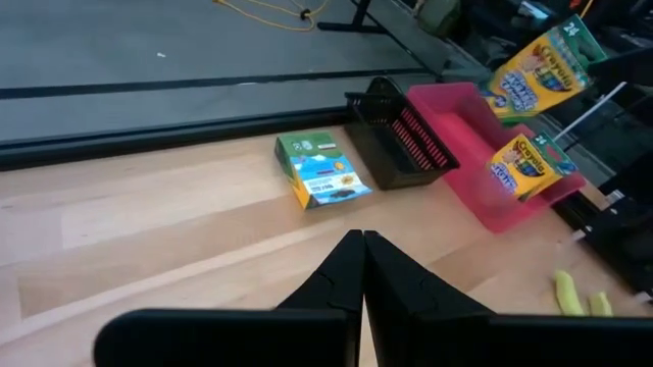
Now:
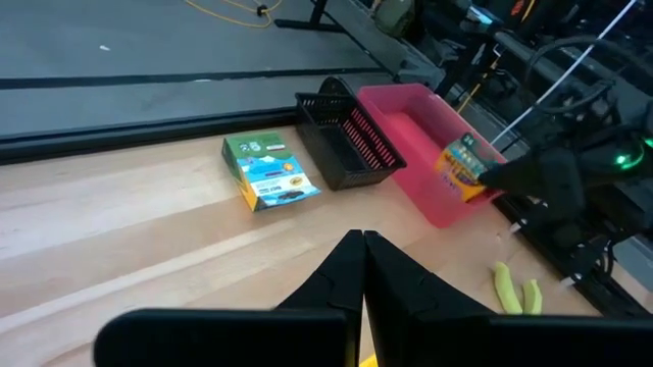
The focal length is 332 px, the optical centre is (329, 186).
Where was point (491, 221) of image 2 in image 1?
[551, 228]
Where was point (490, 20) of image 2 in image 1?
[545, 15]
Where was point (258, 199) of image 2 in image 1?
[310, 197]
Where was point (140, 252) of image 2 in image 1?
[199, 244]
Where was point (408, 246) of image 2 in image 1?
[459, 250]
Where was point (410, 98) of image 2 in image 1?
[461, 97]
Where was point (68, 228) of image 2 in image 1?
[137, 220]
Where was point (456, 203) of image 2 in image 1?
[512, 206]
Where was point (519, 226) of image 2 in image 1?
[584, 234]
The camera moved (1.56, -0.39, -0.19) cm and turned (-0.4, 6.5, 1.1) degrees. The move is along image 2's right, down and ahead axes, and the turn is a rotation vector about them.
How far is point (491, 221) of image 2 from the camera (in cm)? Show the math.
Match in image 1: (551, 228)
Lens distortion: small
Corrected for the turn = (551, 228) rotated by (0.4, -6.5, -1.1) degrees = (501, 219)
Parallax in x = 501 − 491 = 10 px
Pixels from centre = 501 − 329 = 172 px
Depth = (focal length × move right − pixels from centre × move ahead) ÷ parallax = (332 × 1.56 − 172 × (-0.19)) ÷ 10 = (517.92 − (-32.68)) ÷ 10 = 550.6 ÷ 10 = 55.1 cm
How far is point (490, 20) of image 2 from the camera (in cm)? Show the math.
Match in image 1: (545, 15)
Lens distortion: small
Corrected for the turn = (545, 15) rotated by (0.4, -6.5, -1.1) degrees = (492, 19)
Parallax in x = 492 − 490 = 2 px, too small to triangulate
Depth by eye ≈ 199.5 cm
